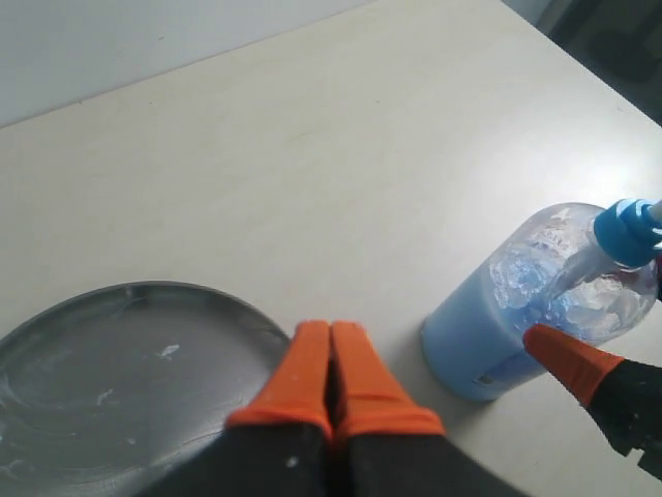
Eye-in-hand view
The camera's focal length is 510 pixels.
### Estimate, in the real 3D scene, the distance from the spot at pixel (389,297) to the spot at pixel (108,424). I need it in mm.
241 millimeters

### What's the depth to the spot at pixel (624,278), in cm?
29.0 centimeters

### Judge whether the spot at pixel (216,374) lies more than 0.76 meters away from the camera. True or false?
false

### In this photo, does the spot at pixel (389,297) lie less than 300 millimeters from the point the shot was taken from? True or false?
false

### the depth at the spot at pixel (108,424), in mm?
346 millimeters

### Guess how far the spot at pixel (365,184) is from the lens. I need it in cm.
52.3 centimeters

